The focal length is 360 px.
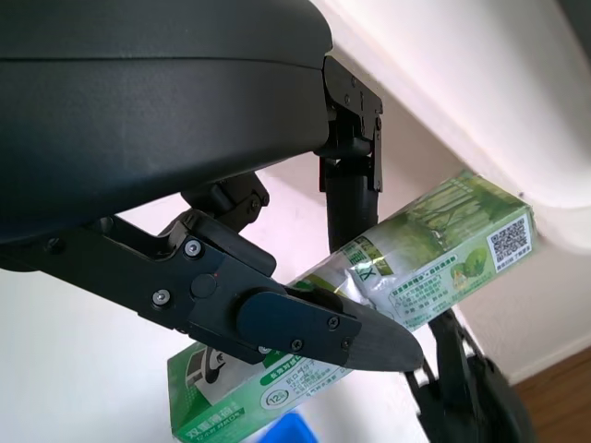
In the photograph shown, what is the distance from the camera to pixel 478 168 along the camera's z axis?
0.615m

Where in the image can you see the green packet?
(406,278)
